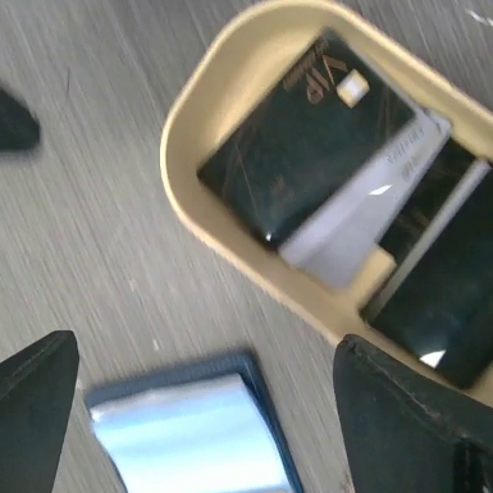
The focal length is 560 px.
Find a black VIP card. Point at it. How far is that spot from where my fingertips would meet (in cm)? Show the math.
Where the fingertips would meet: pixel (201, 345), depth ≈ 14.9 cm
Black VIP card: pixel (329, 114), depth ≈ 23.4 cm
Forward = object depth − fingertip depth = 23.4 − 14.9 = 8.5 cm
Right of the fingertips ≈ 5.3 cm
Down from the fingertips ≈ -8.7 cm
Total distance = √(forward² + right² + down²) = √(8.5² + 5.3² + (-8.7)²) = 13.3 cm
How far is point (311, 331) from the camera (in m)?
0.269
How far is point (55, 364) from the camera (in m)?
0.130
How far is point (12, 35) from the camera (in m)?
0.289
